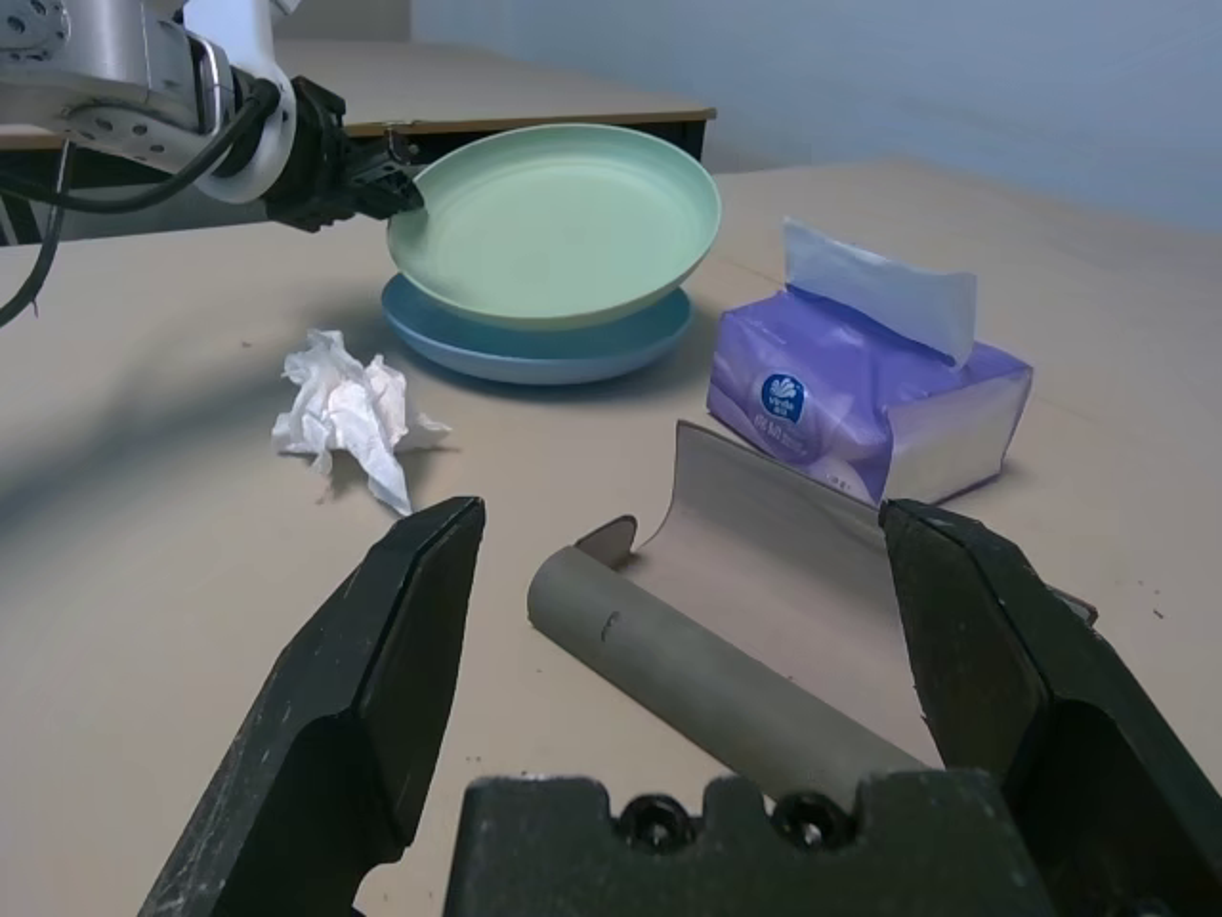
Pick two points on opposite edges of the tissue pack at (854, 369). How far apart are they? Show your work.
Physical size ≈ 14.5 cm
Edge pixels: (720, 329), (1018, 419)
Size in the image = √((1018 − 720)² + (419 − 329)²) = 311 px
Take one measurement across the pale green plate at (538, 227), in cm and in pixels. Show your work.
Physical size ≈ 18.3 cm
Edge pixels: (390, 227), (716, 227)
Size in the image = 716 − 390 = 326 px
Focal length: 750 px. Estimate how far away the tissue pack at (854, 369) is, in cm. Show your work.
Distance from the camera = focal length × physical size ÷ size in the image = 750 × 14.5 ÷ 311 = 35.0 cm
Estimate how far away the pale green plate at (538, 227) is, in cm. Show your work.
Distance from the camera = focal length × physical size ÷ size in the image = 750 × 18.3 ÷ 326 = 42.1 cm
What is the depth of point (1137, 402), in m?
0.46
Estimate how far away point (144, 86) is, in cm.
28.1
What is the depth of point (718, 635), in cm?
25.5
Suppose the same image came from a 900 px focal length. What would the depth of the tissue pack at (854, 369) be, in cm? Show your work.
Distance from the camera = focal length × physical size ÷ size in the image = 900 × 14.5 ÷ 311 = 42.0 cm
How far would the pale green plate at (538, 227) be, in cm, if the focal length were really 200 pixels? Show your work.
Distance from the camera = focal length × physical size ÷ size in the image = 200 × 18.3 ÷ 326 = 11.2 cm
